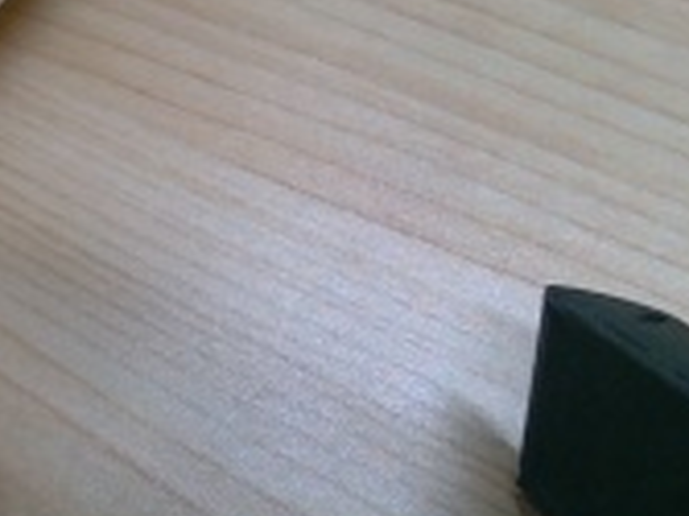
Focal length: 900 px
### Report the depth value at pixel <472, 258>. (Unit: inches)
approx. 6.0 in

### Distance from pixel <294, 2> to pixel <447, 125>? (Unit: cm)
approx. 3.7 cm

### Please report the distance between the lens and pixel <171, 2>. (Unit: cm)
approx. 16.5 cm

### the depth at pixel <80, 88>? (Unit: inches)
approx. 6.1 in

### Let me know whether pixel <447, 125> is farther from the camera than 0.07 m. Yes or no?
yes

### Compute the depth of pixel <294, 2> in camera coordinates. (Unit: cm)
approx. 16.9 cm

